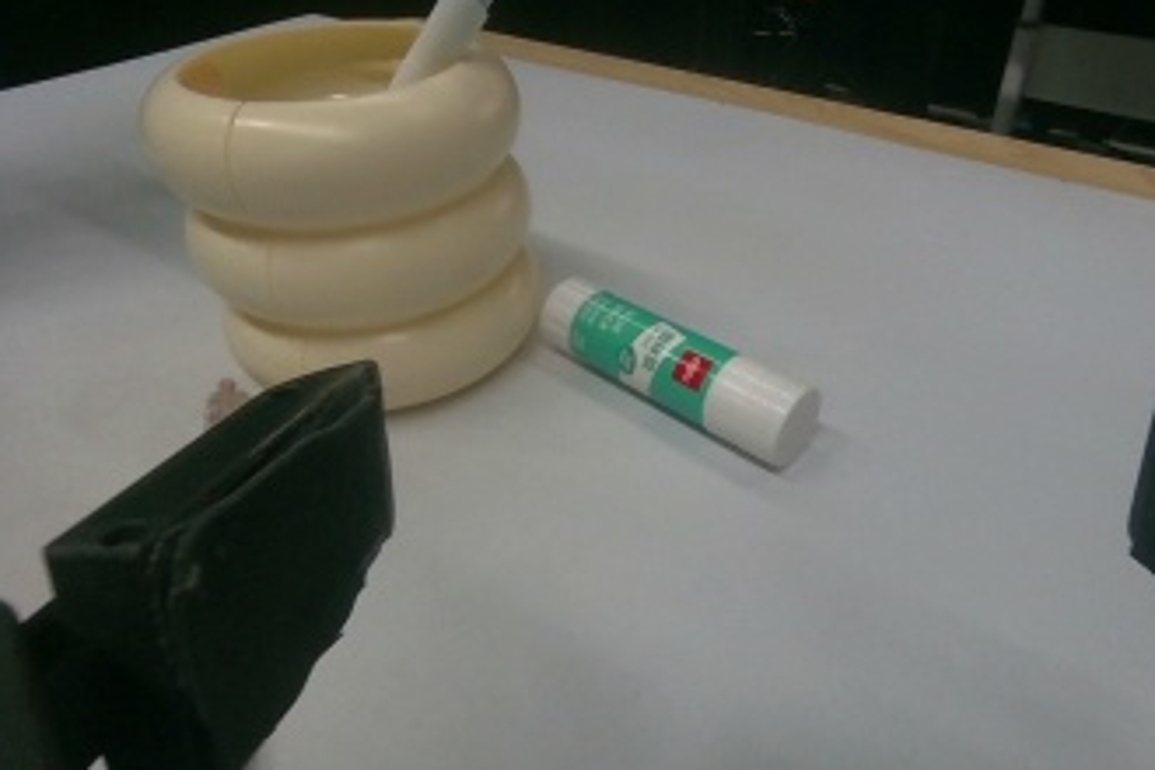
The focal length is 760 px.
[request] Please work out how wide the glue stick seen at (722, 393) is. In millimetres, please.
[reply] 25 mm
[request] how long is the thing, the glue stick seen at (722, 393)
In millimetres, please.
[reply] 98 mm
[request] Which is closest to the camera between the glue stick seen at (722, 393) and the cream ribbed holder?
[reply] the cream ribbed holder
